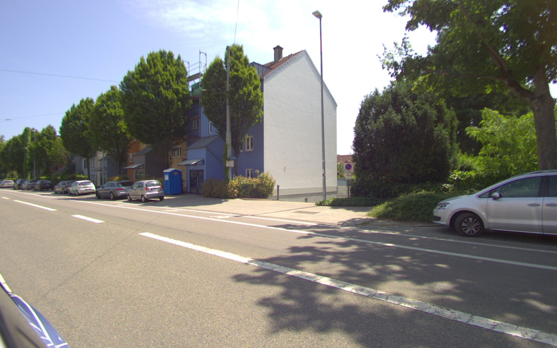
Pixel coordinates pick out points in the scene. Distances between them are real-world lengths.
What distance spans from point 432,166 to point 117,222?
14.1 m

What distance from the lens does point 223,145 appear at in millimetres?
25983

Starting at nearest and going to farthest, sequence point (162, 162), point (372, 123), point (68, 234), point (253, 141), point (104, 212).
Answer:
point (68, 234) < point (104, 212) < point (372, 123) < point (253, 141) < point (162, 162)

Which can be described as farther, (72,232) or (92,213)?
(92,213)

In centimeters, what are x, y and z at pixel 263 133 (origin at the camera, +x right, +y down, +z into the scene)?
(-119, -317, 2374)

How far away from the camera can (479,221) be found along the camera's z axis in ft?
25.4

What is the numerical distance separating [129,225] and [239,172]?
16468 mm

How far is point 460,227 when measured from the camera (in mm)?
7885

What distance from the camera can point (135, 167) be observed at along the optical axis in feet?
109

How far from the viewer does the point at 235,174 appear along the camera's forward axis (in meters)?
22.7

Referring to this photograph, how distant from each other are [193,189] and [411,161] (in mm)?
18674

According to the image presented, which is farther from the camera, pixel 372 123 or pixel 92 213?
pixel 372 123

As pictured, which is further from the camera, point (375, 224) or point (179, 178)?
point (179, 178)

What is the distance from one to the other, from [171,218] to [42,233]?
4.00 m

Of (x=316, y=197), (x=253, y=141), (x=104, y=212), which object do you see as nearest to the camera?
(x=104, y=212)

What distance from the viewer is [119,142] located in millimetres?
34759

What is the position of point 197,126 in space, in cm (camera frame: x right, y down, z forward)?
(-816, -465, 2975)

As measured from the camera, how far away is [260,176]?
916 inches

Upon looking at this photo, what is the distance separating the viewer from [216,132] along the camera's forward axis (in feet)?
75.3

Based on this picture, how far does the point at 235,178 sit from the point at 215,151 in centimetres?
399

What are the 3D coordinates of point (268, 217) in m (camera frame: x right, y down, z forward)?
(-0.41, 1.74, 12.28)

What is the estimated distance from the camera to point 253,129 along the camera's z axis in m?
24.4

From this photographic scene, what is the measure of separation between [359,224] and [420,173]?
676 cm
